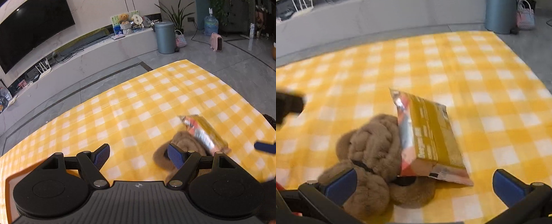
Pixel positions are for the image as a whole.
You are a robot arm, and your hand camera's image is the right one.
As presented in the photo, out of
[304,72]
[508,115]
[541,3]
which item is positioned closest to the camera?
[508,115]

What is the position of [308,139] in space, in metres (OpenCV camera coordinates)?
(-0.162, 0.040, 0.293)

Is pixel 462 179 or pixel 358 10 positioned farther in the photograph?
pixel 358 10

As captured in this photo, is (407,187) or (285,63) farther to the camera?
(285,63)

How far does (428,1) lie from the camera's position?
1.458 m

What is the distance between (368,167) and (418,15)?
1.556m

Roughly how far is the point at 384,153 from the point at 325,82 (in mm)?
263

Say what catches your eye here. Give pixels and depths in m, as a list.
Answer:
- grey bin [502,6]: 1.297 m
- brown plush [372,152]: 0.210 m
- long low white console [378,12]: 1.487 m

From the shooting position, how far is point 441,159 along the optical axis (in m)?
0.202

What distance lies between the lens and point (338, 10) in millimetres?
1434

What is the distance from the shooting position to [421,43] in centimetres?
47.3

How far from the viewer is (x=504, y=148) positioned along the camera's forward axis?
0.249 metres

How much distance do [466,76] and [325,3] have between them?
5.461 ft

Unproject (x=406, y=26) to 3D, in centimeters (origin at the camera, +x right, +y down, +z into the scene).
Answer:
(-6.1, -67.8, 158.9)

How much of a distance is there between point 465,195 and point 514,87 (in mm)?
214

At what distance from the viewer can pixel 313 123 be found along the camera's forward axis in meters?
0.315

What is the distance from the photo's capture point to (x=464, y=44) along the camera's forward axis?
1.487ft

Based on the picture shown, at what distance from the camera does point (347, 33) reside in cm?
157.3
